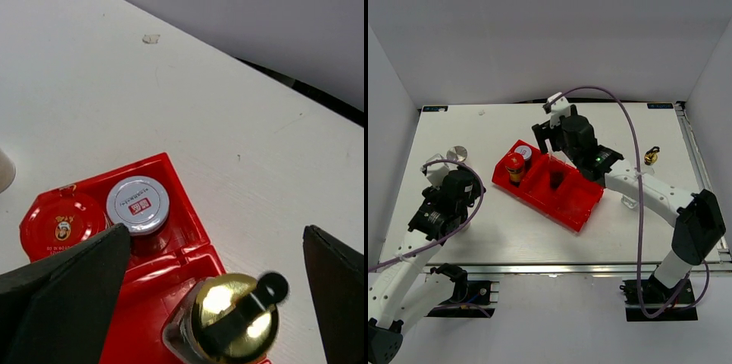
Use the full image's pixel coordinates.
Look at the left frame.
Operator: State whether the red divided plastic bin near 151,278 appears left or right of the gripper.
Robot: From what I can see, left.
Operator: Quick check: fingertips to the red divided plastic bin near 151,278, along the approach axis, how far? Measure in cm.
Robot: 5 centimetres ahead.
